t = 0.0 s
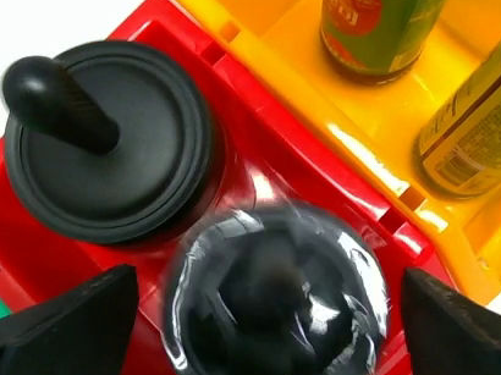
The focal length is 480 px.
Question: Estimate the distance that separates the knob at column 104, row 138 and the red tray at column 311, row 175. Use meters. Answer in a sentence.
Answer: From the knob at column 104, row 138 to the red tray at column 311, row 175 it is 0.075 m.

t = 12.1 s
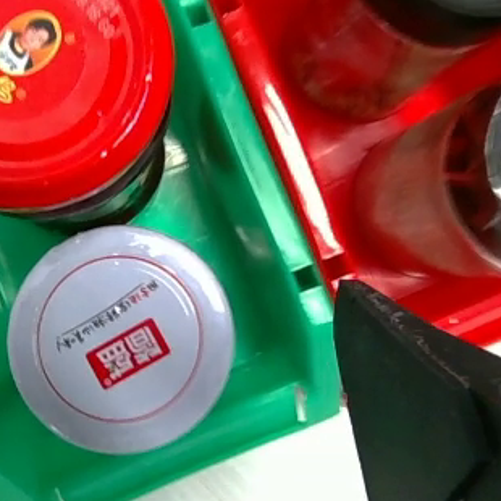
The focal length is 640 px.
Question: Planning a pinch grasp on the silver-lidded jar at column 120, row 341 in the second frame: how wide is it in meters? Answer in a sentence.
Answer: The real width of the silver-lidded jar at column 120, row 341 in the second frame is roughly 0.059 m.

